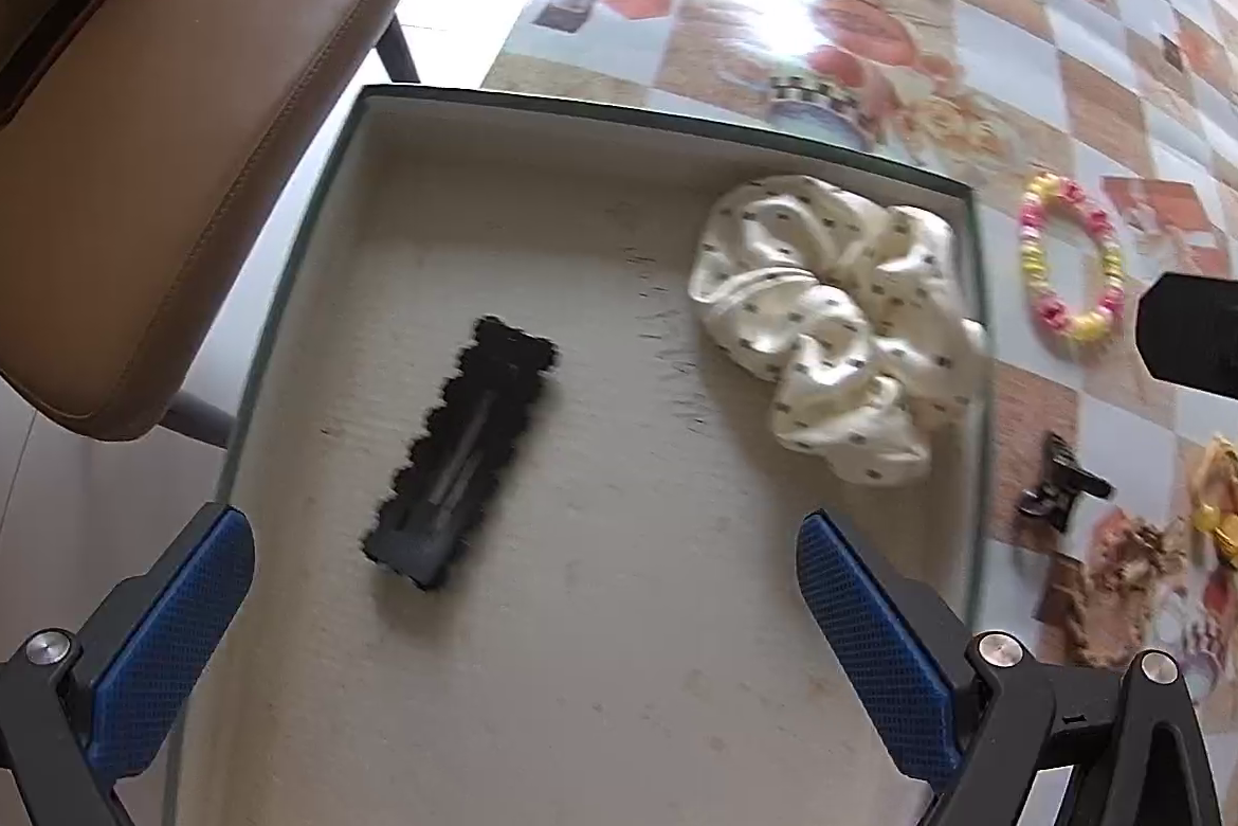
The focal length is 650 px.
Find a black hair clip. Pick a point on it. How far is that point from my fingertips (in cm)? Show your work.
Where the fingertips would meet: at (521, 492), depth: about 13.1 cm
Black hair clip: at (476, 422), depth: about 18.9 cm
Ahead = object depth - fingertip depth = 18.9 - 13.1 = 5.8 cm
Right of the fingertips: about -1.3 cm
Down from the fingertips: about -0.6 cm
Straight-line distance = sqrt(ahead^2 + right^2 + down^2) = sqrt(5.8^2 + (-1.3)^2 + (-0.6)^2) = 6.0 cm
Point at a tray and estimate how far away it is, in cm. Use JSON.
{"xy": [612, 747], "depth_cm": 15.9}
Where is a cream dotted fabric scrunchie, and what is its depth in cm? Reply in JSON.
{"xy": [830, 292], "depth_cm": 17.0}
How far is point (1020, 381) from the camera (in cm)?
18.7
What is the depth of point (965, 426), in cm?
15.9
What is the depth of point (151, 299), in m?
0.374
